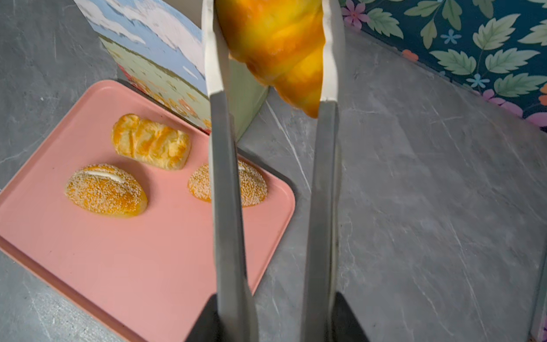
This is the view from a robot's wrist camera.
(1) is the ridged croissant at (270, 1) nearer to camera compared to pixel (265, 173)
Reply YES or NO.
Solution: YES
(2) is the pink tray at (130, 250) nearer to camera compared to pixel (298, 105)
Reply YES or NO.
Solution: NO
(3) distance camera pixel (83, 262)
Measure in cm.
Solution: Pixel (83, 262) sits 42.4 centimetres from the camera.
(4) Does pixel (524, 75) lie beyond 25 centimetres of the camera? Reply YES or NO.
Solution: YES
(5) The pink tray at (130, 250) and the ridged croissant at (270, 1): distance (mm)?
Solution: Going straight from the pink tray at (130, 250) to the ridged croissant at (270, 1) covers 415 millimetres.
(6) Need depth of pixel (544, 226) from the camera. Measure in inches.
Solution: From the viewpoint of this photo, pixel (544, 226) is 19.0 inches away.
